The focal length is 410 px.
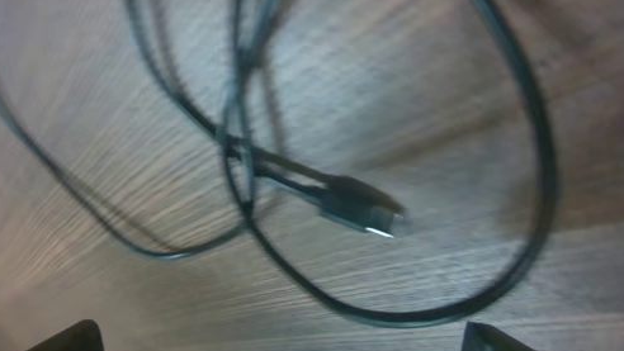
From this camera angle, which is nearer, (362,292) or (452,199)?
(452,199)

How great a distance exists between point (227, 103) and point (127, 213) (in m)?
0.100

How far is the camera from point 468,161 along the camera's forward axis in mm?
103

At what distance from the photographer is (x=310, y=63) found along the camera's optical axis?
0.112m

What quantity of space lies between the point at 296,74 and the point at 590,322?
3.96 inches

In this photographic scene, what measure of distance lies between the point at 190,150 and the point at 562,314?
5.00 inches

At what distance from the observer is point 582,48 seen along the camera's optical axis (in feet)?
0.271

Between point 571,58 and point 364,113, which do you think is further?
point 364,113

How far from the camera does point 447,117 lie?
0.101 m

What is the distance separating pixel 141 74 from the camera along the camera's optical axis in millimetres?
145

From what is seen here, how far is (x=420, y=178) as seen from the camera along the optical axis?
0.366 ft

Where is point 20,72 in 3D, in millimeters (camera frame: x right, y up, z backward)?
(-136, 48, -184)

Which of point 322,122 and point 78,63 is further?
point 78,63

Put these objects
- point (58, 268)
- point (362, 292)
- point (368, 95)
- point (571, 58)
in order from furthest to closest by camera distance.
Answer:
1. point (58, 268)
2. point (362, 292)
3. point (368, 95)
4. point (571, 58)

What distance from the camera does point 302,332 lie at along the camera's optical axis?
170 mm

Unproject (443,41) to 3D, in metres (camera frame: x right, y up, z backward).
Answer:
(0.029, 0.030, -0.094)

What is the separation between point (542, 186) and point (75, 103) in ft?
0.582

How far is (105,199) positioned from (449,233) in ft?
0.540

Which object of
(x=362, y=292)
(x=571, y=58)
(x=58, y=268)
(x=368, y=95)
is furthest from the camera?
(x=58, y=268)

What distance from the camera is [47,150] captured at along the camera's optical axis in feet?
0.677

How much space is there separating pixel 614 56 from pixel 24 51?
0.208 m

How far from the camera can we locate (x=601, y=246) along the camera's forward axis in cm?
9.8

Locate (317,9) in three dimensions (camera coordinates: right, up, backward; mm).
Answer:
(1, 41, -104)
